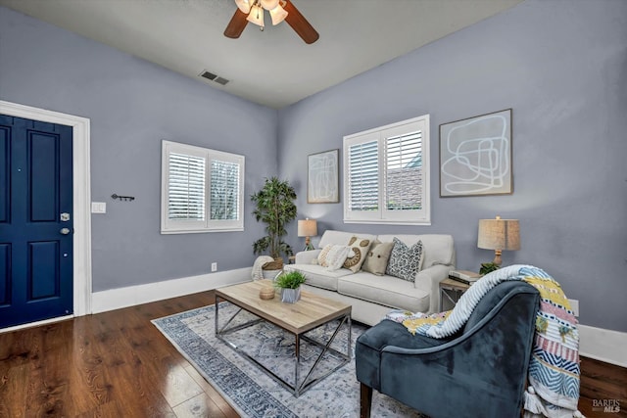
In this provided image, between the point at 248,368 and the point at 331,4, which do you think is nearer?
the point at 248,368

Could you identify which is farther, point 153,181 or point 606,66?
point 153,181

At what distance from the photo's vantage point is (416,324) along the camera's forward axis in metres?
1.59

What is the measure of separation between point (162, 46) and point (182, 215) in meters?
2.21

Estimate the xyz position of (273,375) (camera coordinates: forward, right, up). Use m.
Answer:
(1.89, -0.29, -1.21)

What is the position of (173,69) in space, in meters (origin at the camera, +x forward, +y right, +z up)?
(3.75, -2.00, 2.01)

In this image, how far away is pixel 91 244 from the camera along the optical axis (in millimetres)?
3117

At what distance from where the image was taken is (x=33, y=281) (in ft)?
9.15

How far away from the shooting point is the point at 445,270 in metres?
2.60

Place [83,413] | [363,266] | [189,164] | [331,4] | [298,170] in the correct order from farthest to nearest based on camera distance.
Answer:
1. [298,170]
2. [189,164]
3. [363,266]
4. [331,4]
5. [83,413]

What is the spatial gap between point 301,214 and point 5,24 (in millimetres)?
4109

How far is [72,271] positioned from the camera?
3006 mm

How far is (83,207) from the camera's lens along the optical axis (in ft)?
10.0

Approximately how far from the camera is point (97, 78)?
3184 millimetres

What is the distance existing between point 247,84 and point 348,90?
160 cm

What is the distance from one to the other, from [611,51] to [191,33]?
396 centimetres

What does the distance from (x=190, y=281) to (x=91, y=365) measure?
1879mm

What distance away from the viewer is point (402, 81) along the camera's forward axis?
11.2 feet

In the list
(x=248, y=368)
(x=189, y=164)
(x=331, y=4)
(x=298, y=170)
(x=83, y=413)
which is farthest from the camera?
(x=298, y=170)

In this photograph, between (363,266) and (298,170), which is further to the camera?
(298,170)

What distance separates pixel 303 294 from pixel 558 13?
342 cm

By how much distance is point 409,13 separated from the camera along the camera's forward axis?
2648mm

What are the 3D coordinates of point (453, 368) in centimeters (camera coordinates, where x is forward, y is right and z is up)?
(117, 62, -71)
